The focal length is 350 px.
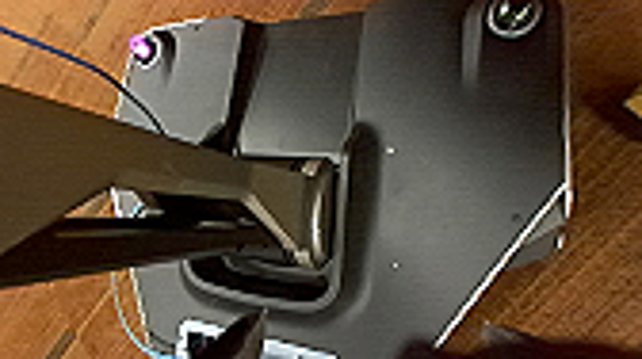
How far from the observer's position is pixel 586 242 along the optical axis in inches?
21.30

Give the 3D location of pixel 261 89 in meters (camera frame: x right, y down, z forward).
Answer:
(-0.089, -0.137, 0.526)

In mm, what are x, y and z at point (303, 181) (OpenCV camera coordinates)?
(-15, 2, 325)

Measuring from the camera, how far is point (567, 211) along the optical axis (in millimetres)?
336

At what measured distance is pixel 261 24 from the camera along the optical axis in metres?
0.547

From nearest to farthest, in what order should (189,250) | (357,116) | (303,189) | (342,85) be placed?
(189,250)
(303,189)
(357,116)
(342,85)

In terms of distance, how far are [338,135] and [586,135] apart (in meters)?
0.390

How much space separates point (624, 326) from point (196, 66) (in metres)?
0.762

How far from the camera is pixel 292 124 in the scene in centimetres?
49.6

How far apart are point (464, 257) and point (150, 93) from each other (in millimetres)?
511

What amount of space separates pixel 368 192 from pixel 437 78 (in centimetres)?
15.5

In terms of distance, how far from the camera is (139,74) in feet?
1.852

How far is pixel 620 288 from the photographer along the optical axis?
1.684 ft

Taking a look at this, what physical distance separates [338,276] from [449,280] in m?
0.115

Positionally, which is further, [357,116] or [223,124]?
[223,124]

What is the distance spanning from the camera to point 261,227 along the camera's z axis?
0.301 m

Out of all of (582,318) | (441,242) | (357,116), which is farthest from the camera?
(582,318)

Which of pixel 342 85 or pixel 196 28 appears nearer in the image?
pixel 342 85

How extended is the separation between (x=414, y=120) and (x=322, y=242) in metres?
0.177

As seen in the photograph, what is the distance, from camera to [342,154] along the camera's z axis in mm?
397

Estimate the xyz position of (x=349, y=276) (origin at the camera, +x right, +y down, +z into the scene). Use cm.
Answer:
(3.3, 10.8, 38.2)

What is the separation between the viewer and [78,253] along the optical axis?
0.162 meters
